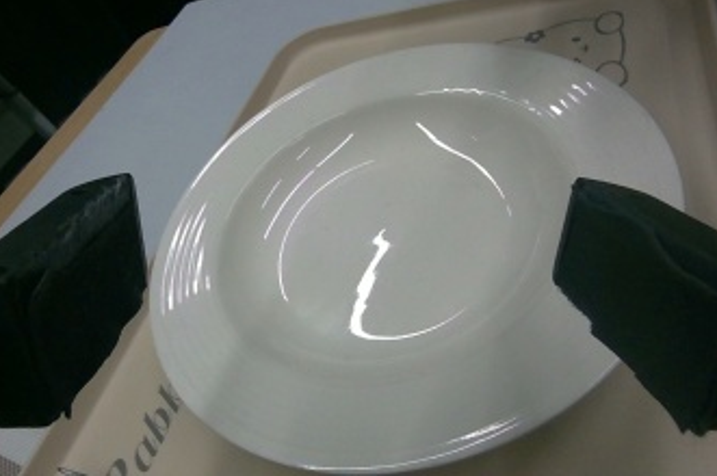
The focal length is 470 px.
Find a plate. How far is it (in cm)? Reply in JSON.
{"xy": [375, 342], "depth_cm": 19.3}
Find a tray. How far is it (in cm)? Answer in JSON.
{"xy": [624, 18], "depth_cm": 25.4}
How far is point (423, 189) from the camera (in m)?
0.237
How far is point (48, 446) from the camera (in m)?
0.212
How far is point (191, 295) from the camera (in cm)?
20.7
